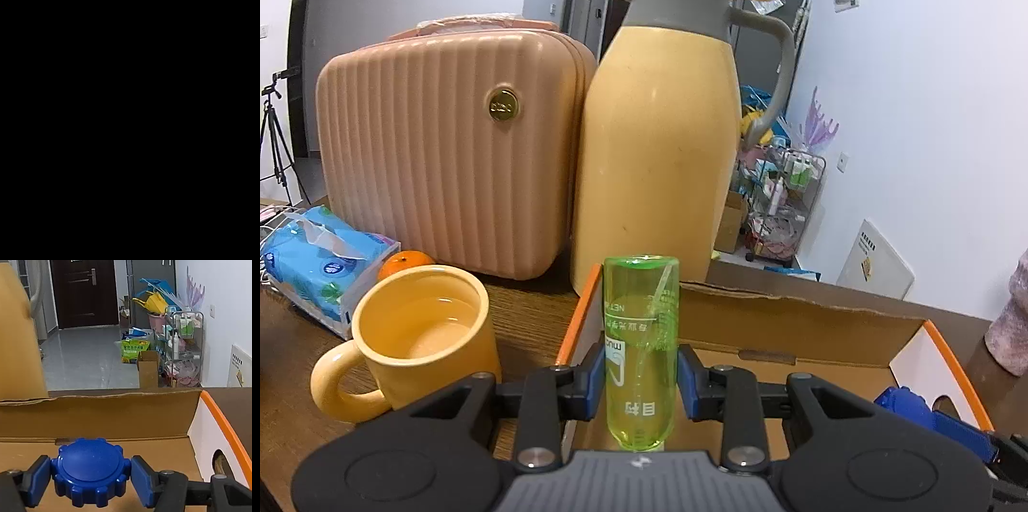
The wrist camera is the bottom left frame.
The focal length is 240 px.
- Quick one: depth of the blue ridged cap seen at (91, 472)?
- Around 125mm.
- Could you estimate how far the open cardboard box seen at (80, 414) is from the camera?
- Around 295mm.
- Which sits in front relative to the camera, pixel (24, 490) or pixel (69, 348)?
- Pixel (24, 490).
- Measure the straight-line distance from the open cardboard box seen at (80, 414) to the blue ridged cap seen at (91, 472).
- Around 174mm.
- Looking at this photo, is pixel (160, 330) or pixel (104, 426) farther from where the picture was taken?
- Pixel (160, 330).
- is the camera less than 8000mm away from pixel (102, 353)
- Yes.
- Tell me how far into the scene pixel (89, 487) sits, measured from the camera.
- Around 117mm.
